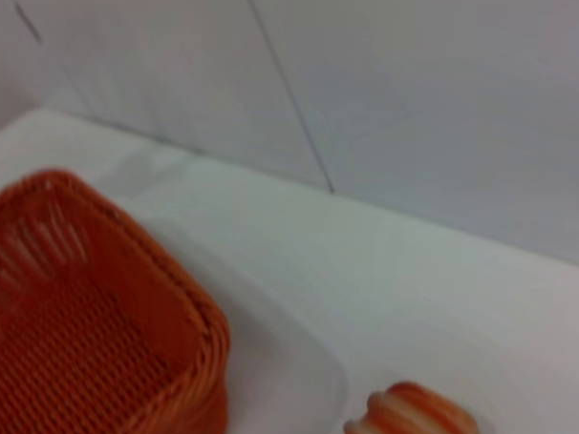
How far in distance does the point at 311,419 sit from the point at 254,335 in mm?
77

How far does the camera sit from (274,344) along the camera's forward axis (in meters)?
0.370

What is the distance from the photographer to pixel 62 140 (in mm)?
724

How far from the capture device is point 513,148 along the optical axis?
29.9 centimetres

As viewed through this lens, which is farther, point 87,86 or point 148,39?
point 87,86

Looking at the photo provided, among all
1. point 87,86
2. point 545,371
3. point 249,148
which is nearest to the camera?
point 545,371

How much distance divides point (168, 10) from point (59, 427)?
0.943 feet

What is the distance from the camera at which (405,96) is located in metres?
0.324

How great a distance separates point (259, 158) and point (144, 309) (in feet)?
0.574

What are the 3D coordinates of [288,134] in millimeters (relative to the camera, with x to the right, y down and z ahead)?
(-1, -63, 440)

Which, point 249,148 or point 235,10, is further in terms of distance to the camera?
point 249,148

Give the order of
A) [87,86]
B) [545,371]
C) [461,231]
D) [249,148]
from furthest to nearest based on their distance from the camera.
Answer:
1. [87,86]
2. [249,148]
3. [461,231]
4. [545,371]

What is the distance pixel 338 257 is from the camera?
1.339 feet

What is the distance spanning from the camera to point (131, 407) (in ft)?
1.176

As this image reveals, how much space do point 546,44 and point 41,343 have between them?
0.380 meters

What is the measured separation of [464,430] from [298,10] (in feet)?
0.765

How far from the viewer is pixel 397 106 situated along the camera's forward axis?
0.334m

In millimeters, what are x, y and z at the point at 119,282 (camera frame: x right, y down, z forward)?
(-122, 48, 422)

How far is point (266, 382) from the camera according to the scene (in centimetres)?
35.1

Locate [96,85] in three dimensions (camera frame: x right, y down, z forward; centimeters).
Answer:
(-20.7, -14.1, 62.9)

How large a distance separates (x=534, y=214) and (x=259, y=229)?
0.697 feet

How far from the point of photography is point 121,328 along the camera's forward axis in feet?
1.356

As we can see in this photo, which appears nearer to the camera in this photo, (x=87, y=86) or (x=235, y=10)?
(x=235, y=10)
